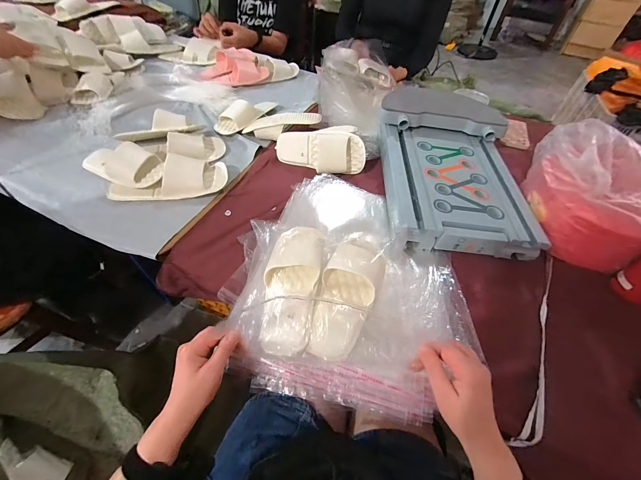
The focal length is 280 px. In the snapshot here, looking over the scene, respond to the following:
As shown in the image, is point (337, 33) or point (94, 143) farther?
point (337, 33)

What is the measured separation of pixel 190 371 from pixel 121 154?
0.587m

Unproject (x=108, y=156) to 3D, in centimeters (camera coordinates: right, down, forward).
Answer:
(-53.6, -21.0, 71.1)

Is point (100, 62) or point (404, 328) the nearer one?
point (404, 328)

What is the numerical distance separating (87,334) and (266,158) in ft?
3.264

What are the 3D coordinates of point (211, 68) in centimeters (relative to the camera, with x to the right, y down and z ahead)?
(-45.7, -72.1, 117.7)

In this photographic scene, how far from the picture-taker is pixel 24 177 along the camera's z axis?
2.268 feet

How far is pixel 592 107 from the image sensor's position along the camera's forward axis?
2033 mm

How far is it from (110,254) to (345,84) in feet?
3.463

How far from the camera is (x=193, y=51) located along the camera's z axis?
46.91 inches

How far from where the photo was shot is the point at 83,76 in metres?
0.955

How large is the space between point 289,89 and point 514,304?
1.092 meters

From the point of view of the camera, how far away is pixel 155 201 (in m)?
0.682

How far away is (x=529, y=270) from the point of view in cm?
59.1

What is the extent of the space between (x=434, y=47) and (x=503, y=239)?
3.537ft

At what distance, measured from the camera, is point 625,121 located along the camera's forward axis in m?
1.789

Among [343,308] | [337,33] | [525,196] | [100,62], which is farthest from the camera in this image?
[337,33]

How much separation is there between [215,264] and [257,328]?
0.679ft

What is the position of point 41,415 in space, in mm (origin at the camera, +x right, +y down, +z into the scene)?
(-587, 369, 590)

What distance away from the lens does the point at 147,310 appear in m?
1.248

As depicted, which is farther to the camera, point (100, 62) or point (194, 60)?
point (194, 60)

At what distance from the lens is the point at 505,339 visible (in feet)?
1.575

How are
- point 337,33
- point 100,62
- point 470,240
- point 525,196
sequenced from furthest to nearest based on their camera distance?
point 337,33, point 100,62, point 525,196, point 470,240
